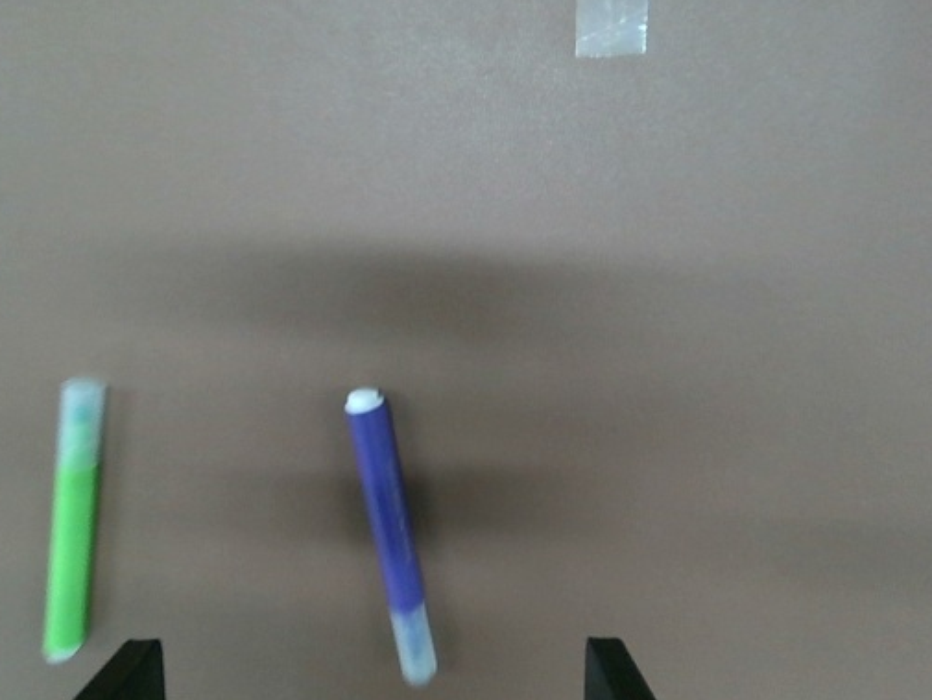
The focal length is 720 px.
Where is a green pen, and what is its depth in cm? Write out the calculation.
Location: (72, 523)
Opposite edges: (50, 519), (96, 522)
Size in pixels = sqrt((96 - 50)^2 + (522 - 519)^2) = 46 px
Actual size ≈ 1.9 cm
Depth = focal length * actual size / size in pixels = 720 * 1.9 / 46 = 29.7 cm
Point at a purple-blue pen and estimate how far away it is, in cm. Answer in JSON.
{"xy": [388, 534], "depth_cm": 29.2}
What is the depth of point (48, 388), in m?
0.296
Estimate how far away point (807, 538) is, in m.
0.290
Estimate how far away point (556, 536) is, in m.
0.298
